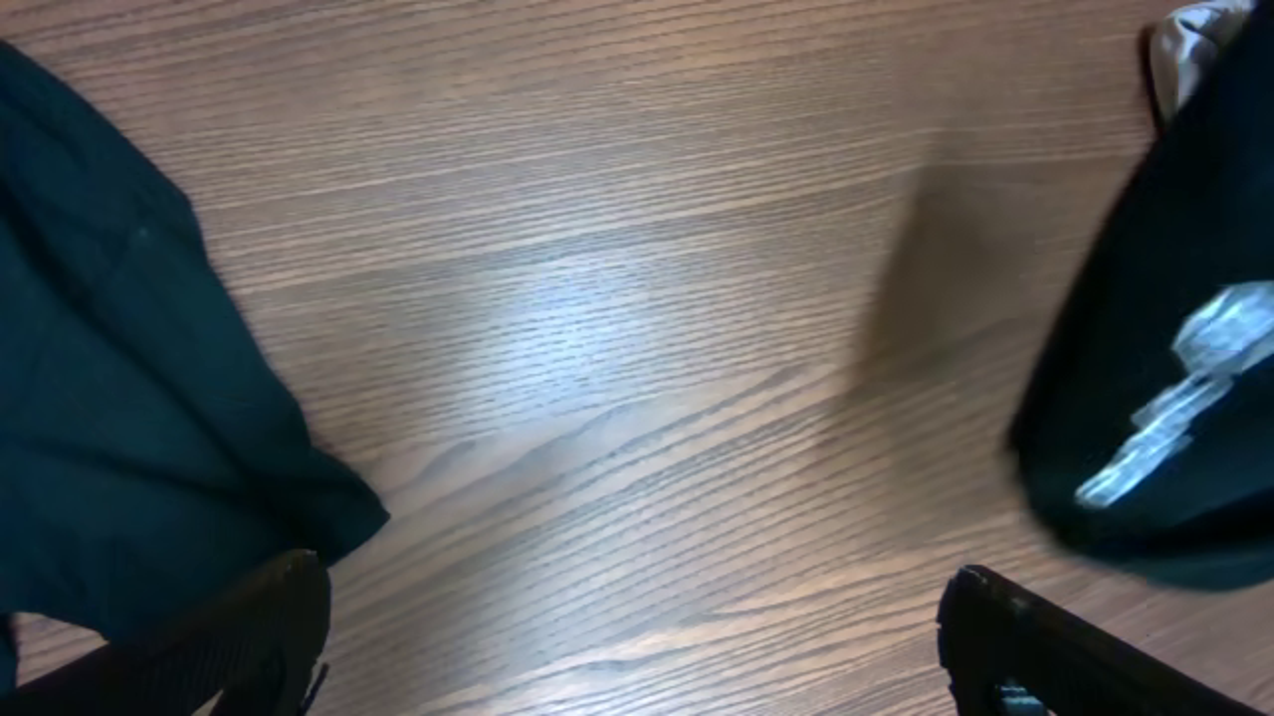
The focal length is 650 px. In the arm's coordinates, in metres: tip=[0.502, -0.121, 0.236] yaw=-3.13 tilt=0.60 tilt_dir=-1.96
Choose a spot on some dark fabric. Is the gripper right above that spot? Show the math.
Dark fabric: pixel (170, 480)
Going straight down, the gripper lands at: (514, 465)
Error right in the image ≈ -0.147 m
Error up in the image ≈ -0.004 m
Image right, in the arm's axes = (cos(yaw), sin(yaw)) = (cos(-3.13), sin(-3.13)) = (-1.000, -0.012)
Image up, in the arm's axes = (-sin(yaw), cos(yaw)) = (0.012, -1.000)
Move = error right * image right + error up * image up = -0.147 * (-1.000, -0.012) + (-0.004) * (0.012, -1.000) = (0.147, 0.006) m
New position = tip + move = (0.502, -0.121) + (0.147, 0.006) = (0.649, -0.115) m
Length of the move = sqrt(0.147^2 + 0.006^2) = 0.147 m
Lined up (within 0.02 m)? 0.147 >= 0.02, so no
